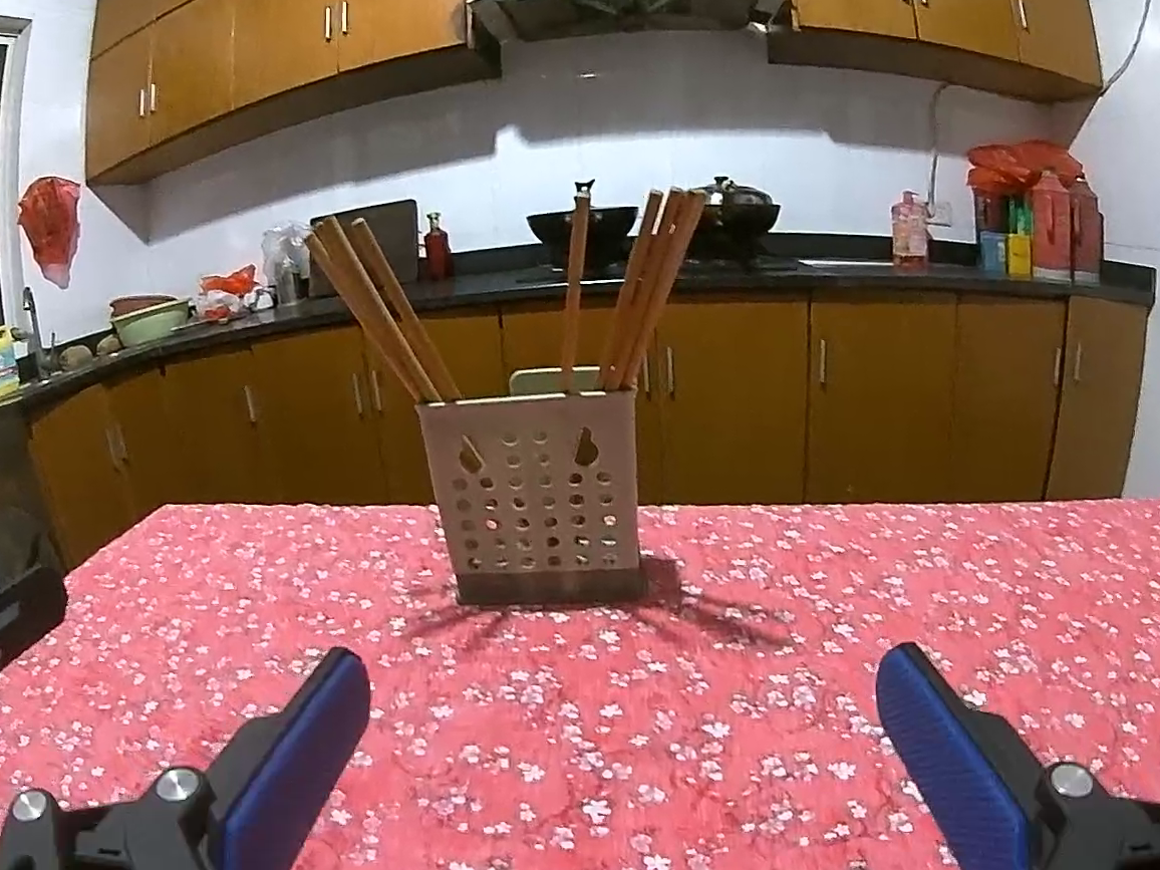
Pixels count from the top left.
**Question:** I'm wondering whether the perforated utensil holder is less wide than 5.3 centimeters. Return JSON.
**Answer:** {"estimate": false}

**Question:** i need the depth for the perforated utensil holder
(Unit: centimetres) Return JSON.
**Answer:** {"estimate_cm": 37.7}

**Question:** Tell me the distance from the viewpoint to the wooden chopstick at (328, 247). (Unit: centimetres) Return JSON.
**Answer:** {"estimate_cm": 29.6}

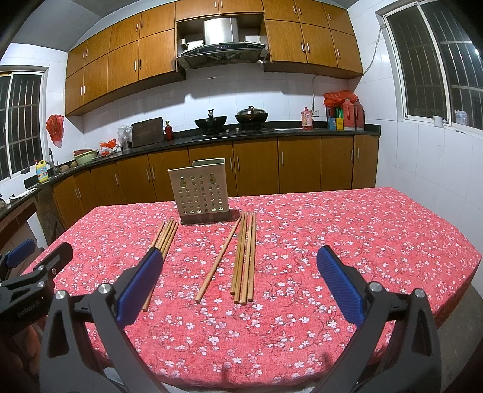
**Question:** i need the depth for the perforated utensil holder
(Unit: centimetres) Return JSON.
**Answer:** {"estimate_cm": 42.4}

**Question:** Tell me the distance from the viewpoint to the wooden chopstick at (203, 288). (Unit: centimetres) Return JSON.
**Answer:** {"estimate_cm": 25.6}

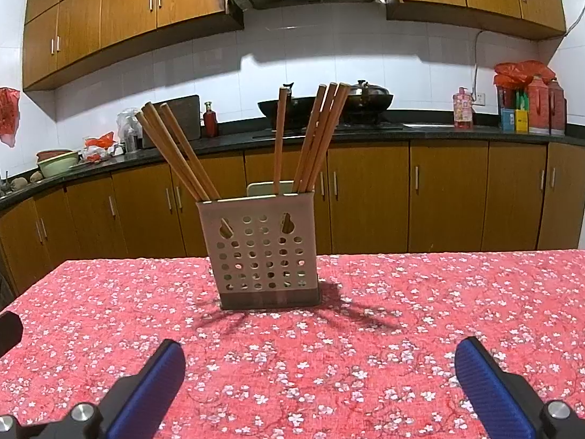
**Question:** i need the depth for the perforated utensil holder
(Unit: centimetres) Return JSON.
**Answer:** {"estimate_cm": 37.3}

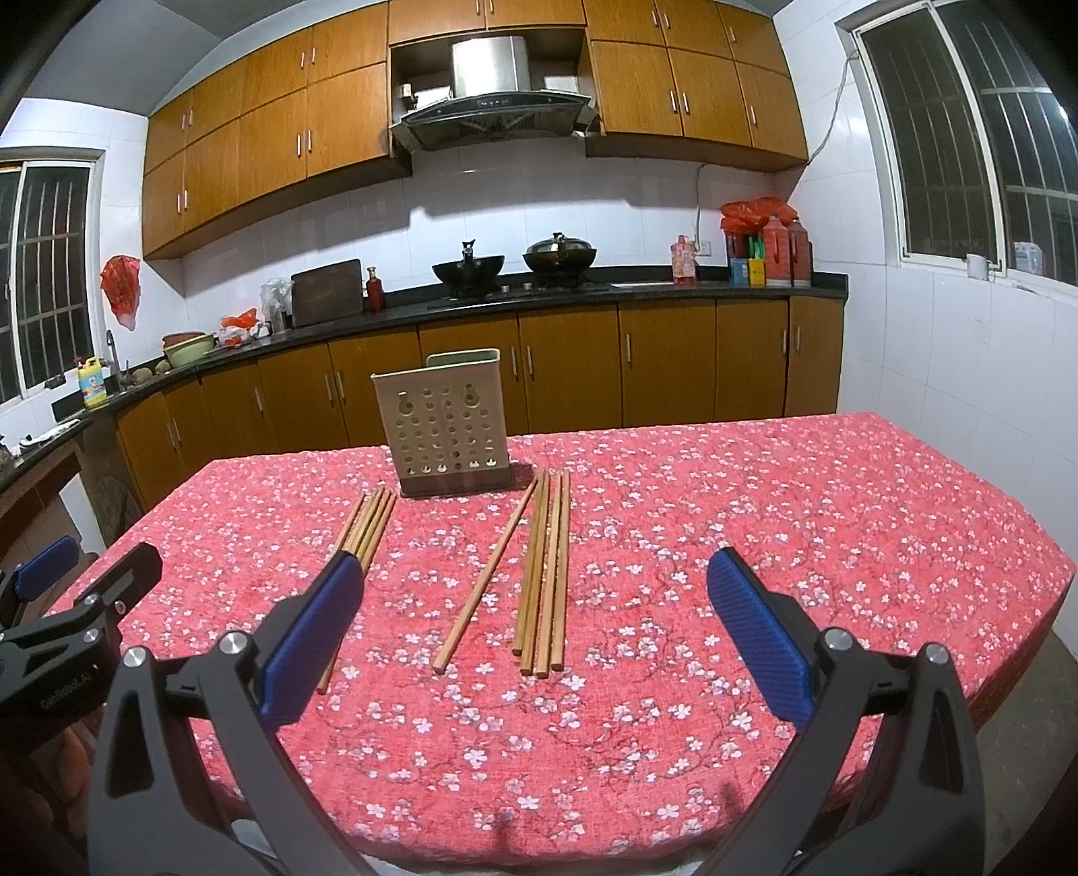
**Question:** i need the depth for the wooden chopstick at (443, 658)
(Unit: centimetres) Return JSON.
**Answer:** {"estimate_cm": 24.0}

